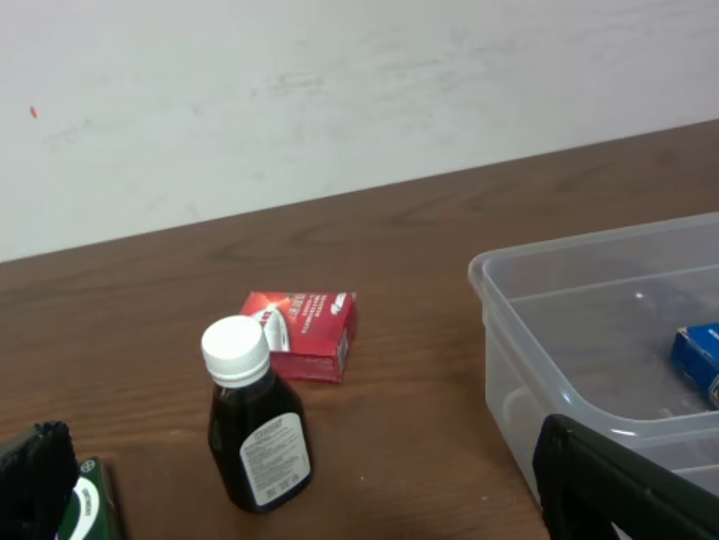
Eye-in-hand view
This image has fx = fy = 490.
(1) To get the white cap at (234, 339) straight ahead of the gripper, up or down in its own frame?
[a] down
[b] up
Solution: [a]
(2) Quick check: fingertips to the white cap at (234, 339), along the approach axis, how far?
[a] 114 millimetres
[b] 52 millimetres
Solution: [a]
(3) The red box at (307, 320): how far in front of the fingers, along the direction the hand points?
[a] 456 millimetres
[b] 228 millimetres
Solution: [b]
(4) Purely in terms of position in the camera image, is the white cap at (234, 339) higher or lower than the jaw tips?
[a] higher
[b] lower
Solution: [a]
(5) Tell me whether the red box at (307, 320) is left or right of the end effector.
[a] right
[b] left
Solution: [a]
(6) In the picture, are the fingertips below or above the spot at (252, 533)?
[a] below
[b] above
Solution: [b]
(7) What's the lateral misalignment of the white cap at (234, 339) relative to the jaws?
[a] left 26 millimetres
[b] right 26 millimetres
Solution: [a]
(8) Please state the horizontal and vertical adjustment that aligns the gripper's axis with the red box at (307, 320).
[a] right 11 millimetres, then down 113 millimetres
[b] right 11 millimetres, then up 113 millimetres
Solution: [a]
